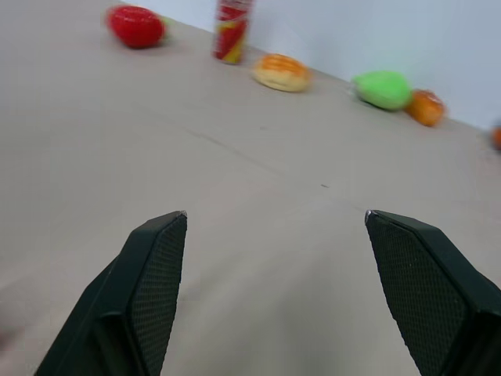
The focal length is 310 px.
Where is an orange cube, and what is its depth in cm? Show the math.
Location: (425, 109)
Edge pixels: (412, 98), (441, 118)
Apparent size = sqrt((441 - 412)^2 + (118 - 98)^2) = 35 px
Physical size ≈ 5.5 cm
Depth = focal length * physical size / apparent size = 310 * 5.5 / 35 = 48.7 cm
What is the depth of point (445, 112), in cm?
54.2
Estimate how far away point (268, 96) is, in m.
0.436
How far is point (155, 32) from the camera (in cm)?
49.7
